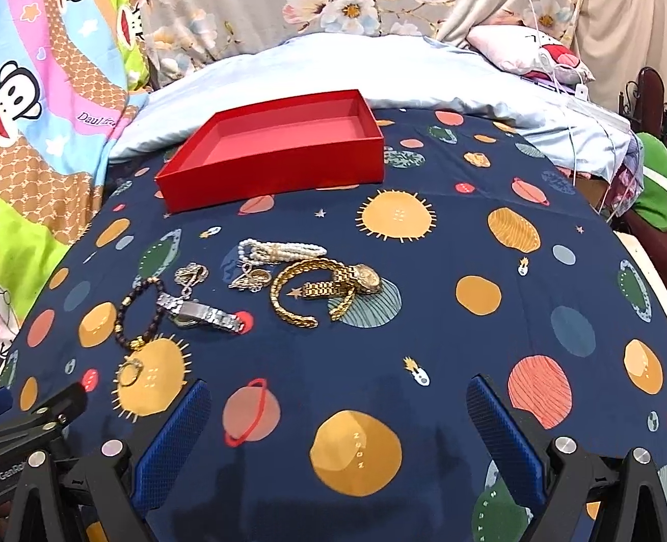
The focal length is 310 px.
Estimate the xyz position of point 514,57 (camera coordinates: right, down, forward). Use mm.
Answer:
(554, -681, 699)

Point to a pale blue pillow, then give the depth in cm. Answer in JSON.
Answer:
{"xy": [390, 72], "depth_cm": 62.5}

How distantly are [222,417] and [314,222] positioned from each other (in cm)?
18.1

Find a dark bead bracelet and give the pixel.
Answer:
(137, 307)

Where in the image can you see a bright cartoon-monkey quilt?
(6, 128)

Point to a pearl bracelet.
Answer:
(283, 249)

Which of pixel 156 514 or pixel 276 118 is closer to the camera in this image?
pixel 156 514

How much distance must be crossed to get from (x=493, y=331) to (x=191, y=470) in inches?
7.99

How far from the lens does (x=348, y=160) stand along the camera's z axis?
292mm

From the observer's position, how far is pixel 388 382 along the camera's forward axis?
6.67 inches

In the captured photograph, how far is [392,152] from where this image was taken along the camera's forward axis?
0.363 m

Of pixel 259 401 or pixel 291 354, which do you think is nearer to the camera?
pixel 259 401

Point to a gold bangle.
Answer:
[277,291]

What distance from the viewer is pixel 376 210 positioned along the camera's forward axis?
280 mm

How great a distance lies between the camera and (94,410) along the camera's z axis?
0.537 feet

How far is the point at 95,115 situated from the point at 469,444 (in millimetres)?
876

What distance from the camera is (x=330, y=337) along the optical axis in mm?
195

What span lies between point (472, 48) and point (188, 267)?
1267mm

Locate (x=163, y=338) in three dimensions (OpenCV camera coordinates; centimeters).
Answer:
(-12.5, 4.8, 20.5)

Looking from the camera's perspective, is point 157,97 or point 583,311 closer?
point 583,311

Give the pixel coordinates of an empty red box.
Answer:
(277, 146)

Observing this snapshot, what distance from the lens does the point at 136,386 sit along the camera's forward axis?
0.178m

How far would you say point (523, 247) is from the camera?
234 millimetres
